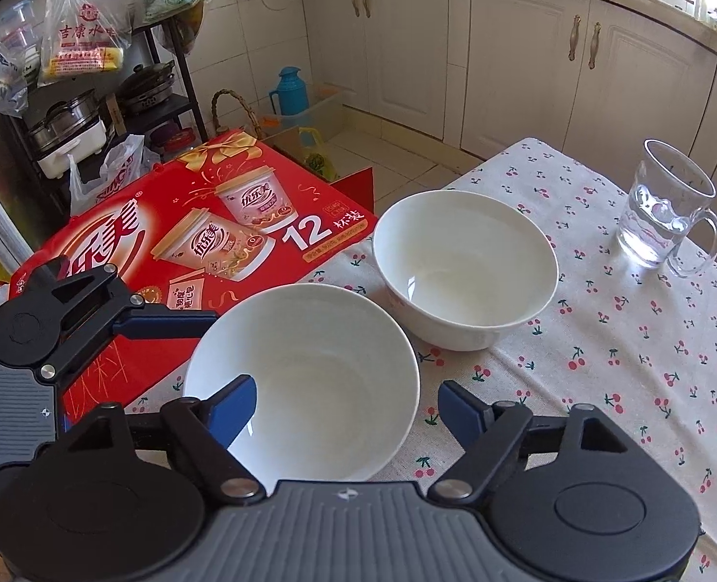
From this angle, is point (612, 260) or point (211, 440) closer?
point (211, 440)

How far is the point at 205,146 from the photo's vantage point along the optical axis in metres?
0.466

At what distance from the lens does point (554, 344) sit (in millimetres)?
218

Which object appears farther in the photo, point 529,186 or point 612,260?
point 529,186

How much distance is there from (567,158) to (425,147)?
108.6 centimetres

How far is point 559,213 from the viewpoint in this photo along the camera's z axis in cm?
30.1

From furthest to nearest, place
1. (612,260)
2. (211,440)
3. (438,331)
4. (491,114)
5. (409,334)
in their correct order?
(491,114) > (612,260) > (409,334) > (438,331) > (211,440)

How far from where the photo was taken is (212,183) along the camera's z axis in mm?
403

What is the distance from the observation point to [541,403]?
0.192 m

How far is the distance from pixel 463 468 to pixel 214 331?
0.132 m

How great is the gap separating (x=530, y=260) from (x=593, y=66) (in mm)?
929

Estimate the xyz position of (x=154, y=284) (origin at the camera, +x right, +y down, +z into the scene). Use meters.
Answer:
(-0.195, -0.007, 0.307)

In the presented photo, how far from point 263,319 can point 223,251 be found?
0.183 meters

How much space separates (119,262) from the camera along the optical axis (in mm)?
332

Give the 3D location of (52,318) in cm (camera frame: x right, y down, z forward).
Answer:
(-14.2, 1.2, 12.3)

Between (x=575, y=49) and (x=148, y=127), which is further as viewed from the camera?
(x=148, y=127)

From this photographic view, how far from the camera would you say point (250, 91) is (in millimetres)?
1406

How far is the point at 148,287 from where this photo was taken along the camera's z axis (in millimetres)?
305

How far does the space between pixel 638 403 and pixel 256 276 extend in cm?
31.5

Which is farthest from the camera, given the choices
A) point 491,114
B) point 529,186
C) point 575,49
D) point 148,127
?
point 491,114

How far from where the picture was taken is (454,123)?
3.927ft

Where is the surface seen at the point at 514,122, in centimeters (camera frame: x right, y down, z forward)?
(50.9, -54.8, 100.9)

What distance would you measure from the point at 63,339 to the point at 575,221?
1.285 feet
